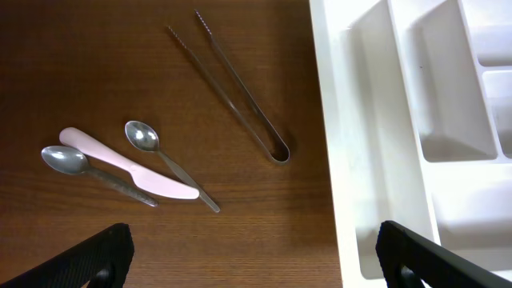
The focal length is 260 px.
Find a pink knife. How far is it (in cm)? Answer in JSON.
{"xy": [120, 163], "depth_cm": 29.0}
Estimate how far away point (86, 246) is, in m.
0.07
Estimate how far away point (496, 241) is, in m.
0.28
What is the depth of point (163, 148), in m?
0.30
